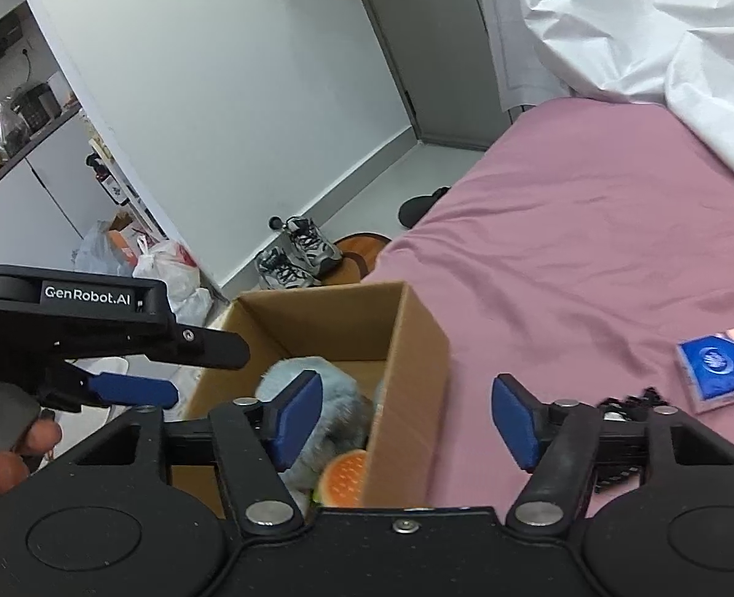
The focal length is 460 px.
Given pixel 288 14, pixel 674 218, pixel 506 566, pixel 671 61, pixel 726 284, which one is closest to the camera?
pixel 506 566

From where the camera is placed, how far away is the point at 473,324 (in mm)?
375

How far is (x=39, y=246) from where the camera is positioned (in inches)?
75.57

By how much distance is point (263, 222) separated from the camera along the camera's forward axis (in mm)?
1423

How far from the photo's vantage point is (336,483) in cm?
27.8

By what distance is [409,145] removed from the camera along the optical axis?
1668 mm

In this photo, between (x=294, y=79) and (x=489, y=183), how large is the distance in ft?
3.445

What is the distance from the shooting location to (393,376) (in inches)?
10.21

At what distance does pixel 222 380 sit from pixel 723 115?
0.588 meters

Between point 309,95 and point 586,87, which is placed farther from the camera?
point 309,95

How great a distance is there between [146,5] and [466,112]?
1.071m

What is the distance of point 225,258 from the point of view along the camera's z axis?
1.386 m

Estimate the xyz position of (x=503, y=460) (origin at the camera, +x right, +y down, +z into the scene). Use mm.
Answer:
(90, 110, 287)

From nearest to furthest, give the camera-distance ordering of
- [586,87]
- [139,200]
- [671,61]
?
[671,61], [586,87], [139,200]

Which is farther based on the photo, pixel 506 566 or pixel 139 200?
pixel 139 200

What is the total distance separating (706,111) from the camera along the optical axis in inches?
15.44

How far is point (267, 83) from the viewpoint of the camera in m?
1.261

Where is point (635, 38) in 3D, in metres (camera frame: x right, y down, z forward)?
(0.383, -0.372, 0.499)

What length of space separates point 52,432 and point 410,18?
1.491m

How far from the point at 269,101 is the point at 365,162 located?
0.426m

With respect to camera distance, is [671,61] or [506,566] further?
[671,61]

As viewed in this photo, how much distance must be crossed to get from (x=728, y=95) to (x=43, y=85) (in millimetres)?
2794

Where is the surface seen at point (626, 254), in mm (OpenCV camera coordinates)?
(224, -36, 351)
